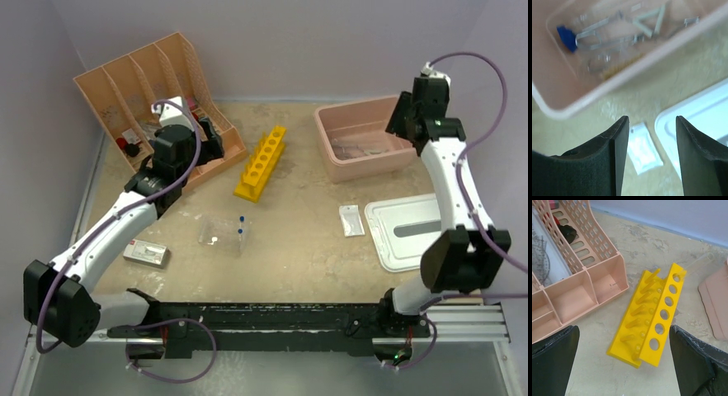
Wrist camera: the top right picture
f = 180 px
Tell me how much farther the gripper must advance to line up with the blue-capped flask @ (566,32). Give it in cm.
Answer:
Approx. 23.0 cm.
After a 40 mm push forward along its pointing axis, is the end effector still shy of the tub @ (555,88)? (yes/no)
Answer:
Yes.
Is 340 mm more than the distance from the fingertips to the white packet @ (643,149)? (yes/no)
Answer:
Yes.
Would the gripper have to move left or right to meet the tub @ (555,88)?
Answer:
Left.
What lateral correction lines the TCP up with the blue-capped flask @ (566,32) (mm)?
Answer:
Left: 166 mm.
